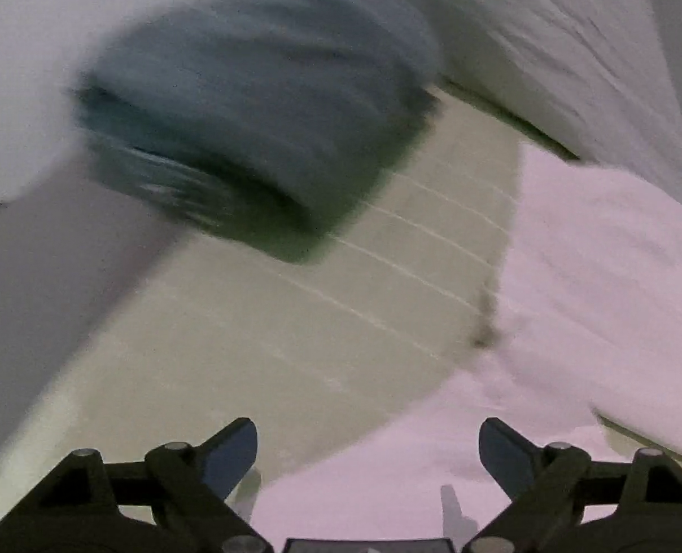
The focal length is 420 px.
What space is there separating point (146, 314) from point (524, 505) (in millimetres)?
242

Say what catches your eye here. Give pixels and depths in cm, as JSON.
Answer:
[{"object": "pale pink shirt", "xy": [621, 299], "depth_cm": 28.2}, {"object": "green gridded mat", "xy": [345, 310], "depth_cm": 26.9}, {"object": "folded blue-grey garment", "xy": [254, 106], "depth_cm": 25.9}]

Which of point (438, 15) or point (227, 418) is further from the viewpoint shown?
point (438, 15)

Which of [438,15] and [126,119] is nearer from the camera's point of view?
[126,119]

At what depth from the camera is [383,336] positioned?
26.0 centimetres

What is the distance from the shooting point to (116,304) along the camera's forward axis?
24.8cm

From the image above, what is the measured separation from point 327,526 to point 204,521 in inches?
5.76

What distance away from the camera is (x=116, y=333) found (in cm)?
23.5

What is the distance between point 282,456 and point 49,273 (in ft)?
0.703

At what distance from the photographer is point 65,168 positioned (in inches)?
13.03

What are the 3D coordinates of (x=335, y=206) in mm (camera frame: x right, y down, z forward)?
(-5, -53, 315)

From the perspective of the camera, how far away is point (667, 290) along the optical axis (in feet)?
0.962

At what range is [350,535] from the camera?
0.182 metres

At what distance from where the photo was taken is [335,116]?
0.280m

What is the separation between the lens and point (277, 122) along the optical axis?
26.1 centimetres

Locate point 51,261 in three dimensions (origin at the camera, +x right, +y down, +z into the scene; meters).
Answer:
(-0.217, -0.016, 0.263)

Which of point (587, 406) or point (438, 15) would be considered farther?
point (438, 15)

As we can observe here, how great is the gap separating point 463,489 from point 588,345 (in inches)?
5.27
